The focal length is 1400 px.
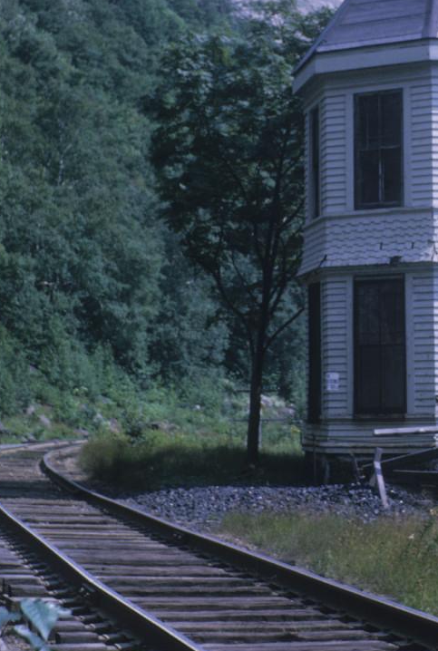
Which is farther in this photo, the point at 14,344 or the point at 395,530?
the point at 14,344

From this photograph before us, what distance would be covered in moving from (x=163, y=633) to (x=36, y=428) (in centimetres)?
4189

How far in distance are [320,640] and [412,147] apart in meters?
13.7

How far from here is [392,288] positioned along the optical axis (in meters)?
21.6

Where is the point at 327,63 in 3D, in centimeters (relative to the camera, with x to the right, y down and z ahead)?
(175, -425, 2234)

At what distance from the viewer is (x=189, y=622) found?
9.64 meters

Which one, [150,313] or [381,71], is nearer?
[381,71]

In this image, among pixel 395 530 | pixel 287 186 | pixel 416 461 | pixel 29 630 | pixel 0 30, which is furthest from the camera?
pixel 0 30

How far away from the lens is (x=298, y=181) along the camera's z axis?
2930 centimetres

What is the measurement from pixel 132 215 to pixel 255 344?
37.4m

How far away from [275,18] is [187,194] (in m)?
5.02

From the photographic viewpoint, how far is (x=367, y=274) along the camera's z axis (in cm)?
2188

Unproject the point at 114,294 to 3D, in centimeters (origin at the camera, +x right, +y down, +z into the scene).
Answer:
(-452, -139, 6159)

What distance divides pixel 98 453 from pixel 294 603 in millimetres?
19196

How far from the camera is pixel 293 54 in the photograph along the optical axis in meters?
29.5

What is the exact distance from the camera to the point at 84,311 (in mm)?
61551

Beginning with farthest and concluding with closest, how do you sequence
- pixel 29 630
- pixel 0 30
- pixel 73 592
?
pixel 0 30 → pixel 73 592 → pixel 29 630

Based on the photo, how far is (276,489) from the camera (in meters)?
20.7

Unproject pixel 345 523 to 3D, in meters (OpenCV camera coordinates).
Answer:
(1.39, 2.15, 15.33)

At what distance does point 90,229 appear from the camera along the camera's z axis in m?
62.6

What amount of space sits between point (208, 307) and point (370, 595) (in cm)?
5611

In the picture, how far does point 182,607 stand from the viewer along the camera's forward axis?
10.4m
